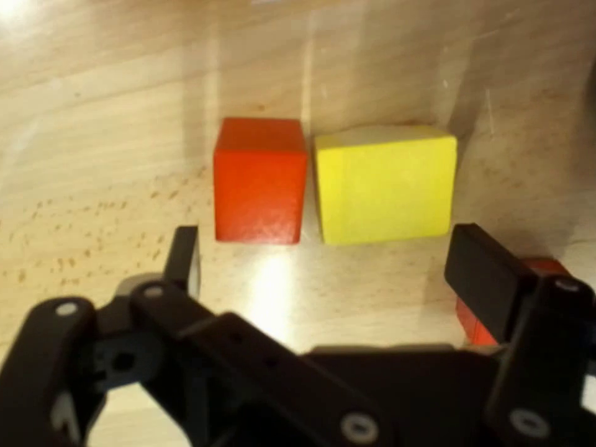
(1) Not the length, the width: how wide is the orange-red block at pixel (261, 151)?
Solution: 1.1 inches
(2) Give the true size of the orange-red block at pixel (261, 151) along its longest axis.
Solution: 1.7 inches
